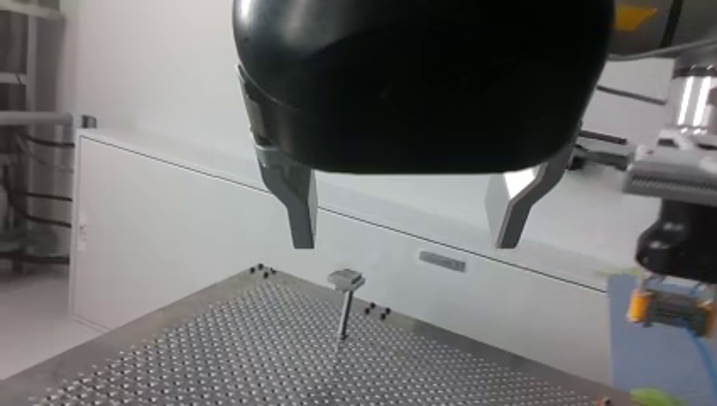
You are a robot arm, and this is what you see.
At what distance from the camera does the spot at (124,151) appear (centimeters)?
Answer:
approx. 168 centimetres
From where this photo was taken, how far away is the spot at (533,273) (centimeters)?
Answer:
approx. 128 centimetres
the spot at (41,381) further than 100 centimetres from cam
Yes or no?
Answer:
no
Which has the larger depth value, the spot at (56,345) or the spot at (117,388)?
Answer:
the spot at (56,345)
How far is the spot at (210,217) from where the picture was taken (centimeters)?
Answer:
approx. 161 centimetres
